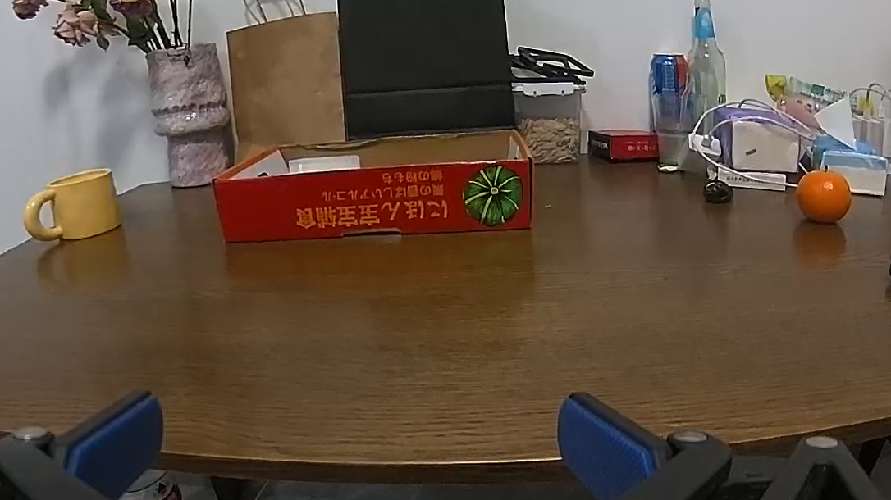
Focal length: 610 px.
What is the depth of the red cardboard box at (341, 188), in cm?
62.2
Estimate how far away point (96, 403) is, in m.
0.35
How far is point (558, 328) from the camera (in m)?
0.39
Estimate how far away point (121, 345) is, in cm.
42.8
